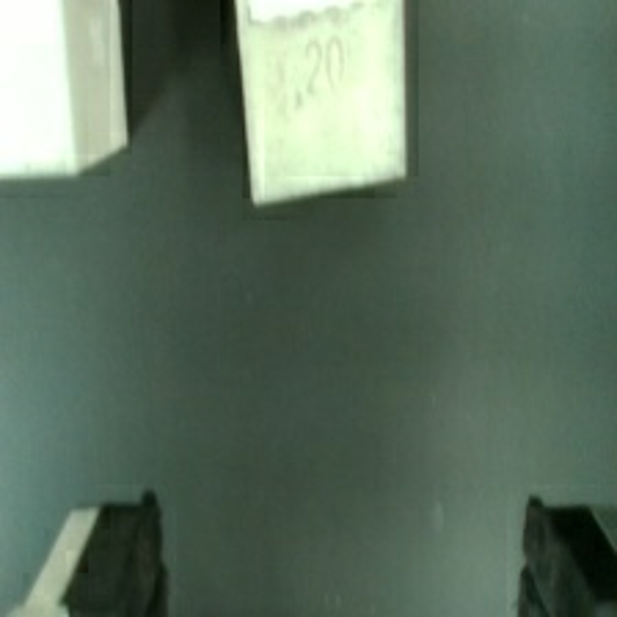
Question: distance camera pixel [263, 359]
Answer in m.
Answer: The camera is 0.122 m from pixel [263, 359].

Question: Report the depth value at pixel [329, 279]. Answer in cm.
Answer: About 12.0 cm from the camera.

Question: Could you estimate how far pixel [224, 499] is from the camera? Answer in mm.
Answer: The camera is 128 mm from pixel [224, 499].

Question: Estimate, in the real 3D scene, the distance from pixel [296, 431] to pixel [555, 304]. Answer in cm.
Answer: 7.8 cm or so.

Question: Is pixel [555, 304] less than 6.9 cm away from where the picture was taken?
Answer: Nope.

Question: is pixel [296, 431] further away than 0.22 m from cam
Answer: Nope.

